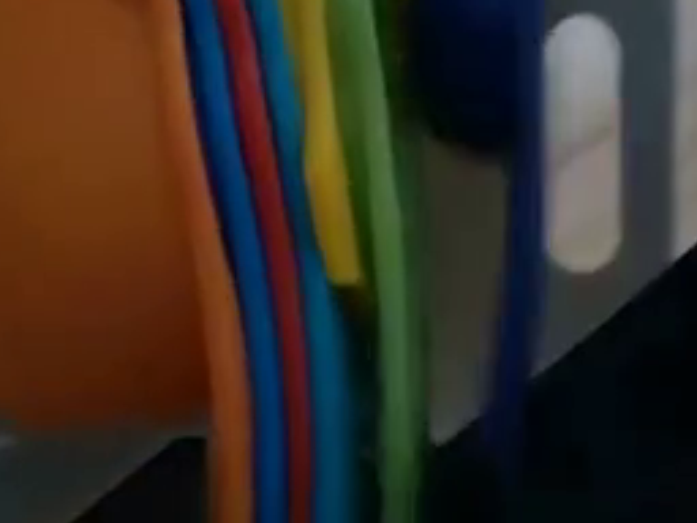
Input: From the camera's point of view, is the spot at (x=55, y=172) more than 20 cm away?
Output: no
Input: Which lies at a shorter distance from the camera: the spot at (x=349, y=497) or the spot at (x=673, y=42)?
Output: spot at (x=349, y=497)
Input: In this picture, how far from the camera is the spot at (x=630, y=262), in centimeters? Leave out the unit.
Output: 37.1
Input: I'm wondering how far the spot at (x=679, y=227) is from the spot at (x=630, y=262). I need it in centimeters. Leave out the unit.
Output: 4.7
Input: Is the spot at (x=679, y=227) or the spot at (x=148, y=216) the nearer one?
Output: spot at (x=148, y=216)
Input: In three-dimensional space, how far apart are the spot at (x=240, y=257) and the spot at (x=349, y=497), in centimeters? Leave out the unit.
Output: 2.9
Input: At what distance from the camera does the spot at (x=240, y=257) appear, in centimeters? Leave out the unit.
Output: 9.3
